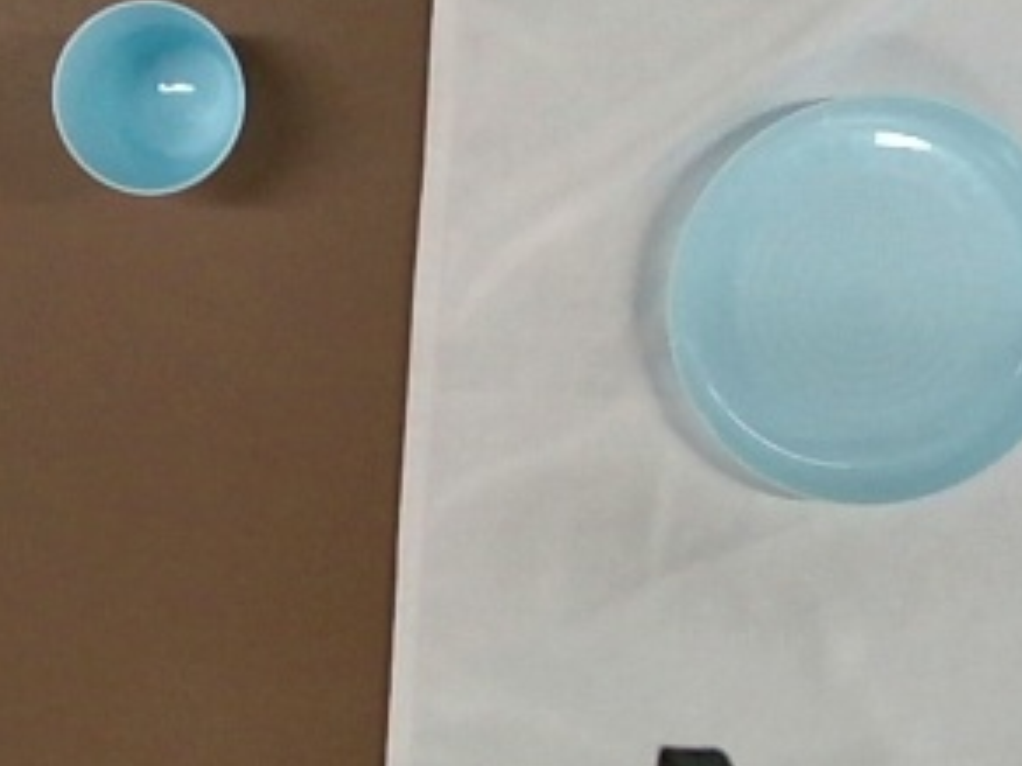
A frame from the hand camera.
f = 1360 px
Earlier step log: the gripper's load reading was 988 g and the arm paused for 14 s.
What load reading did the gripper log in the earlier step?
The gripper's load reading was 988 g.
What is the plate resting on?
The plate is resting on a pale cloth.
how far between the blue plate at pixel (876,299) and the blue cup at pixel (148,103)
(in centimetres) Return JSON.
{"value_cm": 33.8}
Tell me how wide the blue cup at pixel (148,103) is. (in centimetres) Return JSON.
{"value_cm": 8.6}
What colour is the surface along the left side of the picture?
The surface along the left side is brown.
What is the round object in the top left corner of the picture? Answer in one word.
Cup
